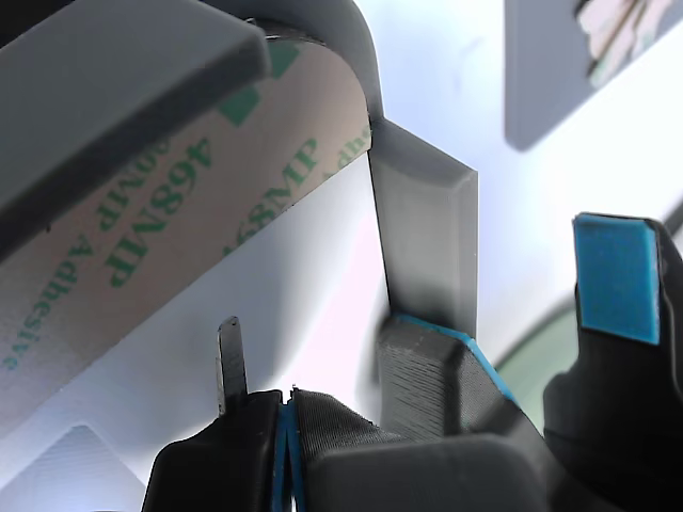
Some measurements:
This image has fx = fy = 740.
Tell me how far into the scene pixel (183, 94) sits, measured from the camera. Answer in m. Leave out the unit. 0.07
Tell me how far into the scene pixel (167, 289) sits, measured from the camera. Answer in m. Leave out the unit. 0.10
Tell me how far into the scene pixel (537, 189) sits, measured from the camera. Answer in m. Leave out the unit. 0.41
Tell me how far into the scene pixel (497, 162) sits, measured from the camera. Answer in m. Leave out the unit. 0.36
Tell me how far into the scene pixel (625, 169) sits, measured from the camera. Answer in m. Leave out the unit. 0.50
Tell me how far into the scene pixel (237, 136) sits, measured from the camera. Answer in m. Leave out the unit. 0.10
